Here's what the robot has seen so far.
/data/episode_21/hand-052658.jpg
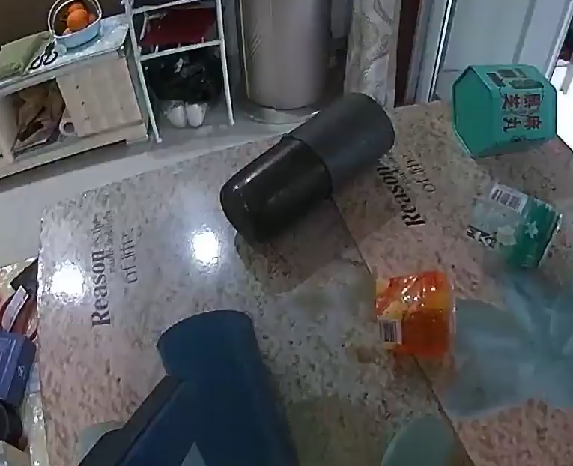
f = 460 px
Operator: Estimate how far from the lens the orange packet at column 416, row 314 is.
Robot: 12.5 inches.
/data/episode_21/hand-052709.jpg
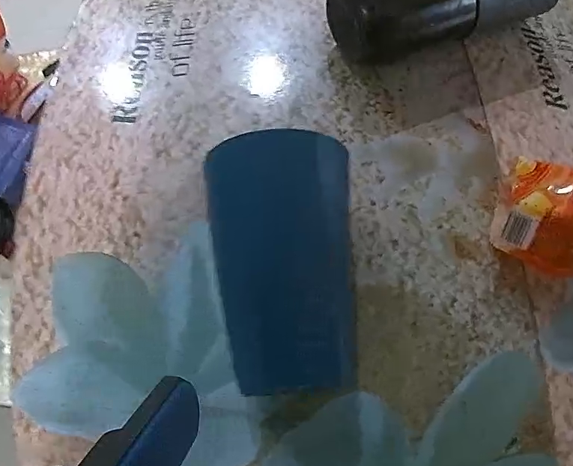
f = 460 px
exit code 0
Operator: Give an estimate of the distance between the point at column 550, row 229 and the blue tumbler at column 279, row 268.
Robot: 5.5 inches.
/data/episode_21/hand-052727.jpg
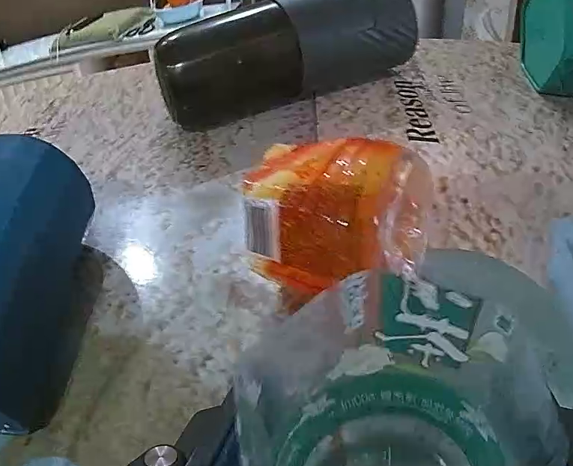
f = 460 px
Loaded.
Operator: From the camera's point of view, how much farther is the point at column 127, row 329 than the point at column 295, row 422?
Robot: 5.0 inches.
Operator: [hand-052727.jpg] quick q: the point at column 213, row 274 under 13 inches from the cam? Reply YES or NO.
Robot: YES.
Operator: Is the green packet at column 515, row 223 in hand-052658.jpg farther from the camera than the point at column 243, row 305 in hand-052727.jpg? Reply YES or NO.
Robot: YES.
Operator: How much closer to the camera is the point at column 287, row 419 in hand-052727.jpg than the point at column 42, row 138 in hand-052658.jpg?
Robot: 62.5 inches.
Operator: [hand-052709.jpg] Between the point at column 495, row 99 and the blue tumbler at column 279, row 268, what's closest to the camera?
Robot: The blue tumbler at column 279, row 268.
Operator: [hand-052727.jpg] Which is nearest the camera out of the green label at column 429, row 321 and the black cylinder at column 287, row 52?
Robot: The green label.
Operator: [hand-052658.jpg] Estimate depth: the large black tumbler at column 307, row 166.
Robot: 16.3 inches.
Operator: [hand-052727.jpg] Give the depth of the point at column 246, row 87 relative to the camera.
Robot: 11.1 inches.
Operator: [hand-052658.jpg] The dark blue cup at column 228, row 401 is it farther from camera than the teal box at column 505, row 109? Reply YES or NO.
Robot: NO.
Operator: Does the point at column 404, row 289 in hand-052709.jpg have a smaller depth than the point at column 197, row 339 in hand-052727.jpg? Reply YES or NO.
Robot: NO.
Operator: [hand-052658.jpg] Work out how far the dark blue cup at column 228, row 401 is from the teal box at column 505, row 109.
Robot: 15.3 inches.
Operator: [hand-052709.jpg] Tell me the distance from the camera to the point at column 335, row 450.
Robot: 8.8 inches.
